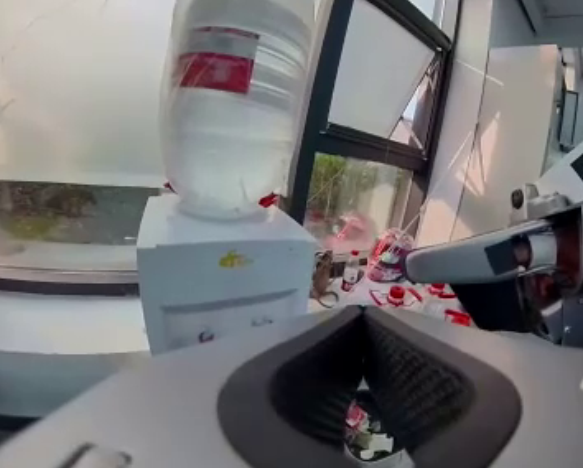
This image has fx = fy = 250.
Less than 750 millimeters between the lens and the big bottle at (237, 76)?
A: Yes
B: No

A

Less than 400 millimeters between the lens and the surface at (511, 14)?
A: Yes
B: No

B

Less than 81 millimeters between the lens and the surface at (521, 325)?
A: No
B: Yes

A

